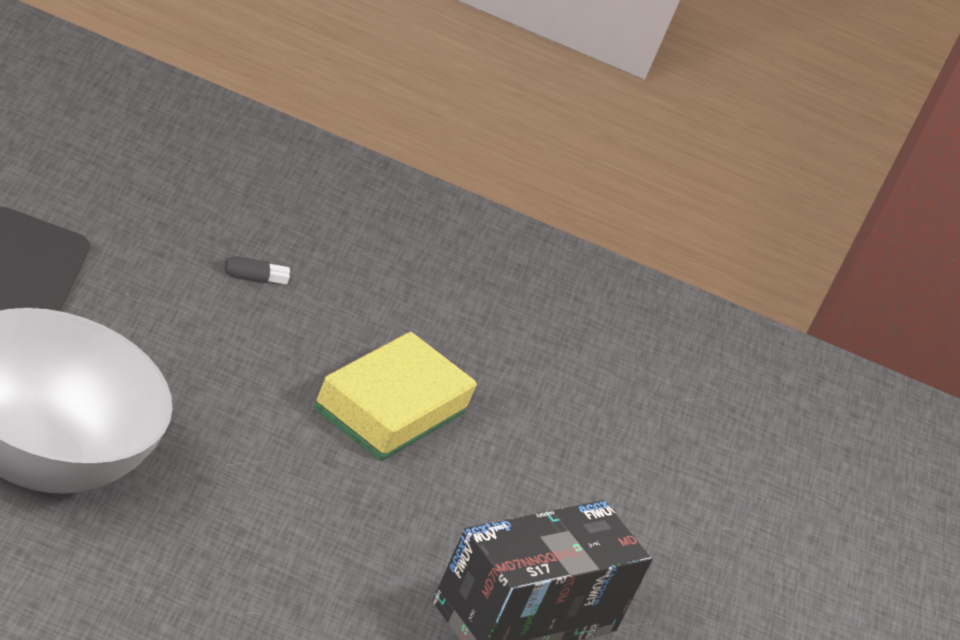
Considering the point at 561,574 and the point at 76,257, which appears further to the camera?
the point at 76,257

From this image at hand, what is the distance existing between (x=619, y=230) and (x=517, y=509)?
1.90m

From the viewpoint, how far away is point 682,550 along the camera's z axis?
198.7cm

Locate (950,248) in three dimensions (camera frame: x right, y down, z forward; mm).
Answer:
(472, -72, 2879)

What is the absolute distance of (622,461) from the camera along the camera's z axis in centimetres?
204.5

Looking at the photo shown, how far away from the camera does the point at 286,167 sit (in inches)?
86.41

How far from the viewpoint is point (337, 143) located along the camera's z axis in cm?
224.5

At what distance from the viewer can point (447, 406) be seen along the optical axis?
78.31 inches

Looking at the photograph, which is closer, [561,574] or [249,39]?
[561,574]

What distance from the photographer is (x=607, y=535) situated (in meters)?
1.86

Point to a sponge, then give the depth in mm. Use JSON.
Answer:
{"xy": [395, 396], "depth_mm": 1965}

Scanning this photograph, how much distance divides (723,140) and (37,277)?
225.4 centimetres

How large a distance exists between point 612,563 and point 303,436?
0.799ft

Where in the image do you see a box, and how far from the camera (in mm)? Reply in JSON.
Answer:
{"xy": [543, 576], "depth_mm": 1807}

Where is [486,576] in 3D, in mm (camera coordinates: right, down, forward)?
(4, 162, 1807)

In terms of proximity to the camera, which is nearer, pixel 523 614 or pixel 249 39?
pixel 523 614

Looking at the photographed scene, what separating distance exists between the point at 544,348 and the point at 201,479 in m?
0.35

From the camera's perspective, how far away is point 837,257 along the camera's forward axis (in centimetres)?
397.0

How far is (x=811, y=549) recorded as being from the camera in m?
2.04
